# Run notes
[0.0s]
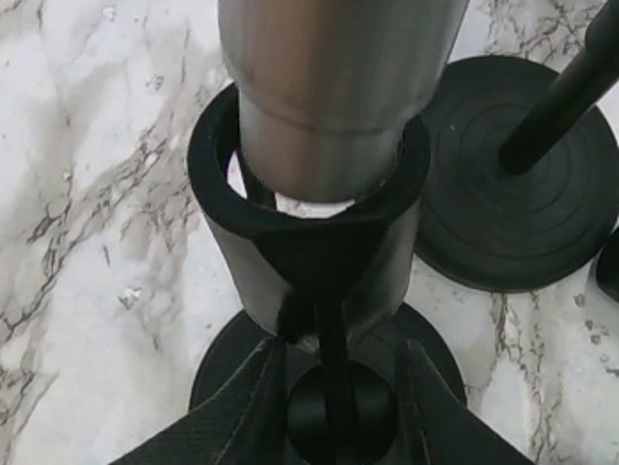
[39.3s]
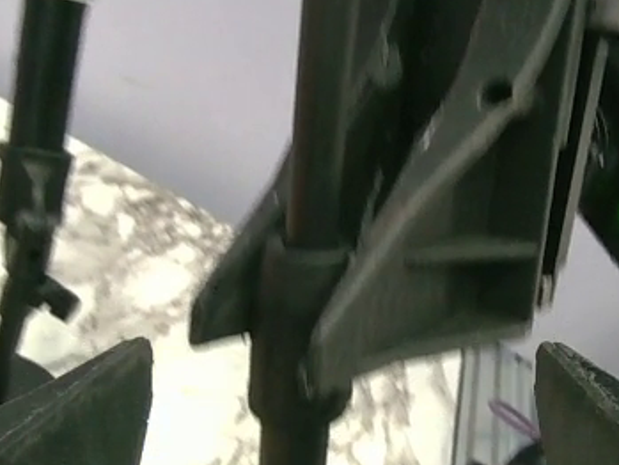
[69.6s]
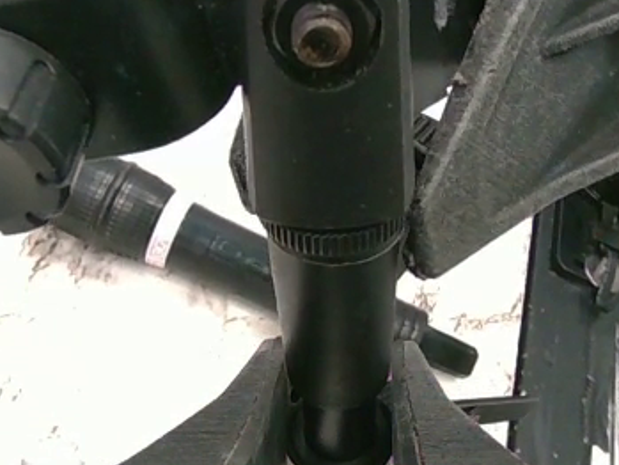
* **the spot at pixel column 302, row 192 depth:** 8 cm.
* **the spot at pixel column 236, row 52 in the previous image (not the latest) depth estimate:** 75 cm.
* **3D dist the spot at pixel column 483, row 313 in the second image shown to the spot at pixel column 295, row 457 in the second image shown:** 6 cm.
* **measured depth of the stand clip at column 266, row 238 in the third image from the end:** 12 cm.
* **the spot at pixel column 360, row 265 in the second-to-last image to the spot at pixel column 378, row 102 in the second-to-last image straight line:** 6 cm.
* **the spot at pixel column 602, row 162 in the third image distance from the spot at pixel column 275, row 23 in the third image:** 7 cm.
